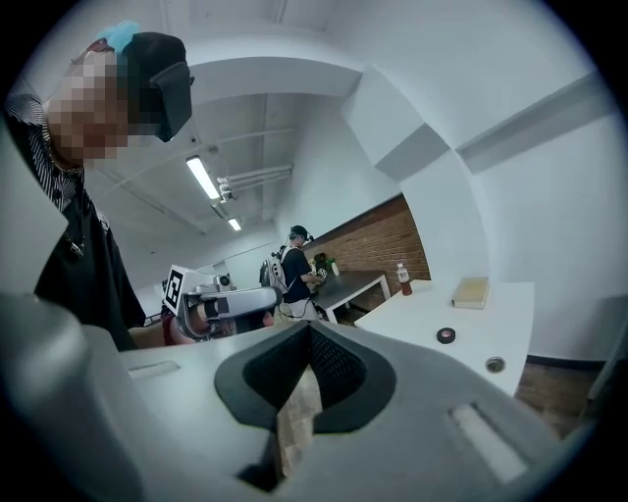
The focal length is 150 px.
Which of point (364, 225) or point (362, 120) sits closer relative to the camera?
point (362, 120)

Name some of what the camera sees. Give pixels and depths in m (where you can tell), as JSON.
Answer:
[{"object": "bottle", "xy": [402, 279], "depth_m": 0.842}, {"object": "white table", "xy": [432, 319], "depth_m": 0.546}, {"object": "person", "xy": [295, 260]}, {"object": "tan box", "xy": [471, 291]}]

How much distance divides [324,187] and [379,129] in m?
1.19

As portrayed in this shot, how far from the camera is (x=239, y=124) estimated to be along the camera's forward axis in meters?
1.63

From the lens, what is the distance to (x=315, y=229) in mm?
2471

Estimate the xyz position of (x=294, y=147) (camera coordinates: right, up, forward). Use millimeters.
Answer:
(-266, 1674, 2140)

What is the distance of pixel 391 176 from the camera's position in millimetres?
839

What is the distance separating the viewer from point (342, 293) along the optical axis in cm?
146.0

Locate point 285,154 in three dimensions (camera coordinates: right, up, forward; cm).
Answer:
(-48.5, 177.6, 246.3)

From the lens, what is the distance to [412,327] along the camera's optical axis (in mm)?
564

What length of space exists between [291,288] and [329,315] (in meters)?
0.56

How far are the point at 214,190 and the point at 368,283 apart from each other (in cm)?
283.3

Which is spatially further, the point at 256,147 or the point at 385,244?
the point at 256,147

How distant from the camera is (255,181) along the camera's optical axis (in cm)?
274.9

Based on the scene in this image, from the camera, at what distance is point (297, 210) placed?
282.2 centimetres

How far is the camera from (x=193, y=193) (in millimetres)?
2601

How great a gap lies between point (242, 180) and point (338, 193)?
1827 millimetres

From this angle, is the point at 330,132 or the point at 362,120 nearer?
the point at 362,120
